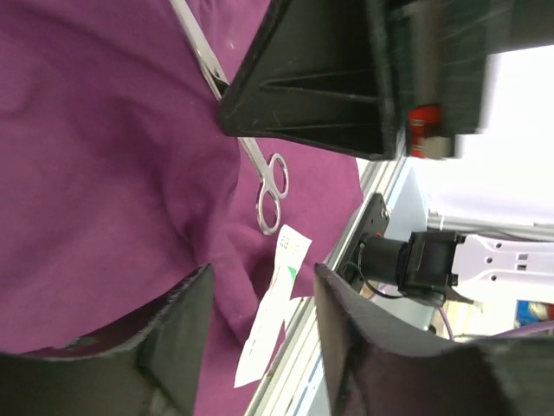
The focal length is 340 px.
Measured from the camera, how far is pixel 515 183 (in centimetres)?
61.6

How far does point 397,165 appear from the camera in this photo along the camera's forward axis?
0.59 m

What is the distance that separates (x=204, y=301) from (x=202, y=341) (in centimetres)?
1.4

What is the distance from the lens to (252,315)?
267 mm

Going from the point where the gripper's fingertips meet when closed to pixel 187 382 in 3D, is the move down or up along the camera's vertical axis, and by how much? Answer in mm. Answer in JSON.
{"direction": "down", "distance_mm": 24}

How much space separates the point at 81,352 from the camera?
6.0 centimetres

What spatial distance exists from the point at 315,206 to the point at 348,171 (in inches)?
3.38

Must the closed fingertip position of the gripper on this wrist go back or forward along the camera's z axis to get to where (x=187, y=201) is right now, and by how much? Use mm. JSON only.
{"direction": "forward", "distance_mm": 69}

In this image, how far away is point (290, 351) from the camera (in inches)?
15.11

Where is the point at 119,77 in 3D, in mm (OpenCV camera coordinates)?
(-93, -76, 190)

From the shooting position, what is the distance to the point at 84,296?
0.20 meters

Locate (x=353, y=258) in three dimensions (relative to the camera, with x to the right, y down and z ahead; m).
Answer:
(0.097, 0.065, 0.462)

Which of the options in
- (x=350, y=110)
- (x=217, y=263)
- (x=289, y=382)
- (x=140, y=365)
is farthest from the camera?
(x=289, y=382)

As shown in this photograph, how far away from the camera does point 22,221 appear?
16.9cm

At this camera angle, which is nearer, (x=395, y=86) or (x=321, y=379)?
(x=395, y=86)

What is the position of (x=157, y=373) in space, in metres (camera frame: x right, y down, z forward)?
(-0.027, 0.035, 0.072)

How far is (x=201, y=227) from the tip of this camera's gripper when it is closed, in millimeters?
86

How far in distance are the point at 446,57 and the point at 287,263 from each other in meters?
0.24

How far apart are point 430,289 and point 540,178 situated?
1.219 feet

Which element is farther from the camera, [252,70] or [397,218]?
[397,218]

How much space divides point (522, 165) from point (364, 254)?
1.170 ft

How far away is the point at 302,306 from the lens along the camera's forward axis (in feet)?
1.30

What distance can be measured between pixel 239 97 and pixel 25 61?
0.12m

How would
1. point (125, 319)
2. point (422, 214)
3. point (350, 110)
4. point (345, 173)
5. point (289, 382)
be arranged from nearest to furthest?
point (125, 319)
point (350, 110)
point (289, 382)
point (345, 173)
point (422, 214)

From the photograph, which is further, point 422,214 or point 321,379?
point 422,214

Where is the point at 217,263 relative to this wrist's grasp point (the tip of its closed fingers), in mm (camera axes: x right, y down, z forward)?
(-37, 12, 86)

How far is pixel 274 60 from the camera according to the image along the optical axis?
0.12 m
